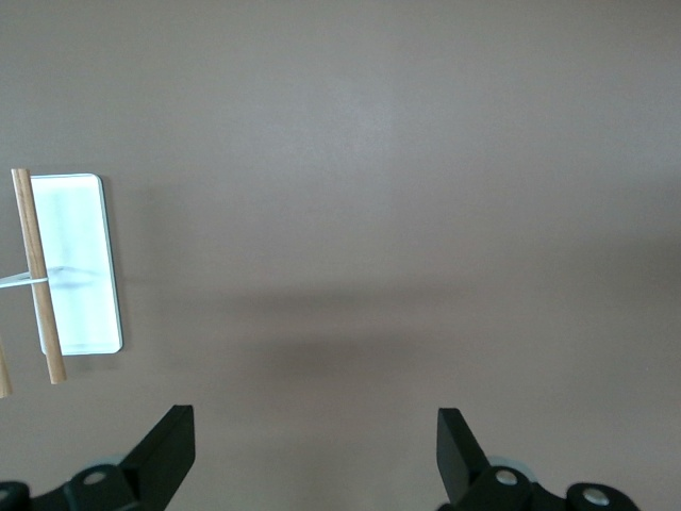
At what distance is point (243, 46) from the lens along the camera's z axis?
0.510 meters

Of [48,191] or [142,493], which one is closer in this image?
[142,493]

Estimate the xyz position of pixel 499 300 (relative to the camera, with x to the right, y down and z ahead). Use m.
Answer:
(0.214, 0.056, 0.565)

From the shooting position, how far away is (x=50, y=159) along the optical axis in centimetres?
52.9

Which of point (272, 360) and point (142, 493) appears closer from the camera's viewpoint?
point (142, 493)

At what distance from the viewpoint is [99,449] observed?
1.946ft

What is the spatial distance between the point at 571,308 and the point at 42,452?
783mm

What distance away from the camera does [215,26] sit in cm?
50.6

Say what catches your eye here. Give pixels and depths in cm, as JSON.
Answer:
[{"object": "rack", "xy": [65, 267], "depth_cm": 55.0}]

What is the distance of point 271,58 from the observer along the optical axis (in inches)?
20.19

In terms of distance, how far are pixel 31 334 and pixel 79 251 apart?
0.140m

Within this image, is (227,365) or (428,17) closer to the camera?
(428,17)

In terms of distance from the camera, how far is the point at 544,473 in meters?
0.608

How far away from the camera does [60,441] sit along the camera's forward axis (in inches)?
23.24

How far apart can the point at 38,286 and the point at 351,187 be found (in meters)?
0.383

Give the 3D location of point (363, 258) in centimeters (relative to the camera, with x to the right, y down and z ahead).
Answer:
(2.6, -0.3, 55.4)

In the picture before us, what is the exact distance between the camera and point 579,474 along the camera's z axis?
60.9cm

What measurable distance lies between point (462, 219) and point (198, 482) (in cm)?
53.6
